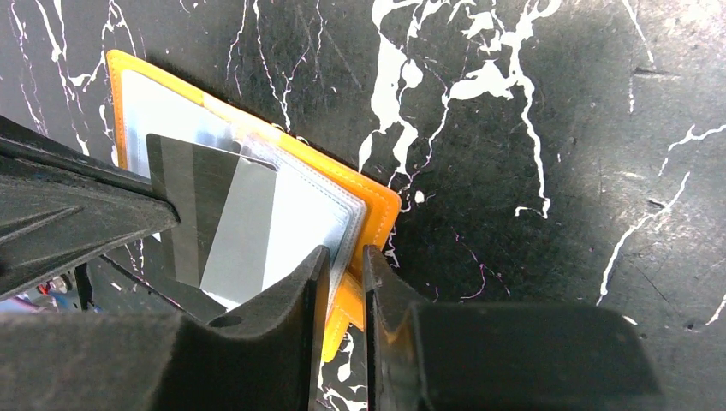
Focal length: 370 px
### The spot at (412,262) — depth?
about 15.1cm

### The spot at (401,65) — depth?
about 12.5cm

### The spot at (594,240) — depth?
about 11.6cm

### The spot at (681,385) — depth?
about 12.0cm

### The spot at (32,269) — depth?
about 15.1cm

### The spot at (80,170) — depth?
about 14.7cm

